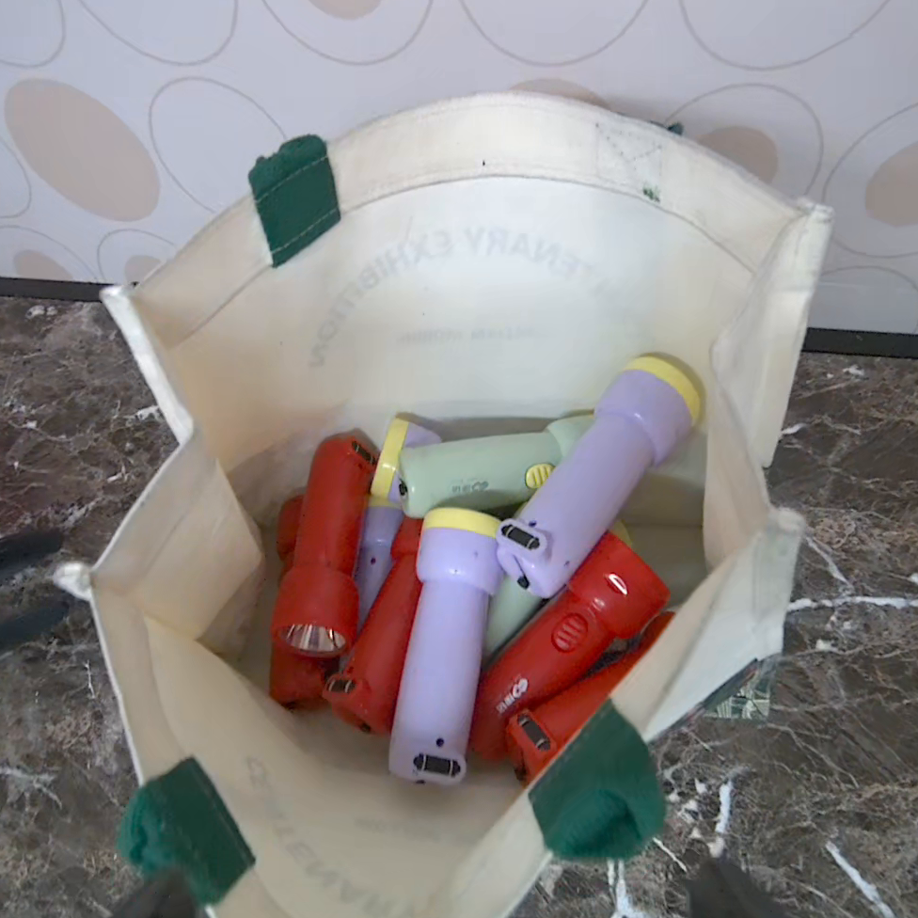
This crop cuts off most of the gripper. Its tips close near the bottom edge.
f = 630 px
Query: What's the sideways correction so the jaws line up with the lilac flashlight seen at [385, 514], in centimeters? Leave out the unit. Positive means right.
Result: -3.5
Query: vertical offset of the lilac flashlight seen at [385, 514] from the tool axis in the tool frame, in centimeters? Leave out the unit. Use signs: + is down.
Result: 6.4
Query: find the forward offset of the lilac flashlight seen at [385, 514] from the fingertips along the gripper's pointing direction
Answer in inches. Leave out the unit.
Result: 10.5
